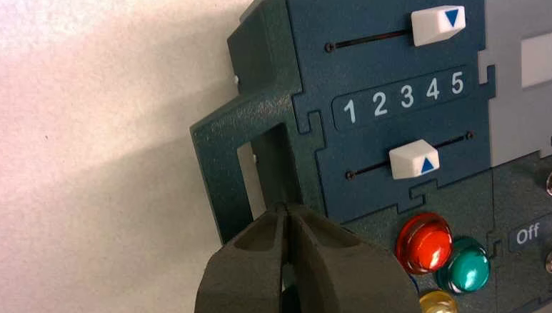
Check: point [406, 229] nearer than 10 centimetres to camera?
=> No.
Find out if point [378, 164] is farther than 7.8 centimetres from the camera
=> Yes.
How much extra depth does point [490, 286] have over point [340, 211]?
=> Roughly 4.2 centimetres farther from the camera.
Estimate how far from the lens point [226, 1] is.
=> About 19.7 centimetres from the camera.
Can you measure point [340, 211] to point [490, 286]?
=> Around 12.0 centimetres.
How far back from the lens is point [420, 127]?
=> Depth: 15.1 centimetres.
please estimate depth for point [204, 121]
=> Maybe 12.4 centimetres.
Roughly how far is point [378, 164] from point [226, 1] in the actual scene?
=> Best guess: 14.0 centimetres.
